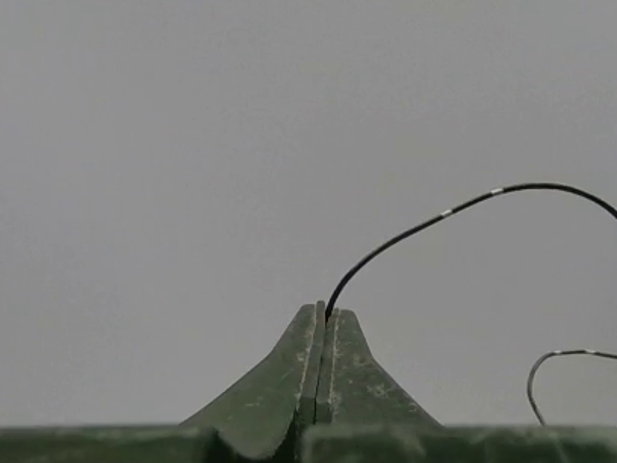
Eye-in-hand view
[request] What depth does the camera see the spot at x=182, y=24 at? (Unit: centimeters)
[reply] 67.9cm from the camera.
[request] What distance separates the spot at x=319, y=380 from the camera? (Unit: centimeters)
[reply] Estimated at 9.5cm.
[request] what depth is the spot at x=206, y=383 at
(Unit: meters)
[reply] That's 0.770m.
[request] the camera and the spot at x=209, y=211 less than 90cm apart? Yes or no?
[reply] yes
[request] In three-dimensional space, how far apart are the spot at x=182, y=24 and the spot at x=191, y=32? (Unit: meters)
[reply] Roughly 0.012m.
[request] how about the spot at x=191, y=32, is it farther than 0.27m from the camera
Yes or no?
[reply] yes
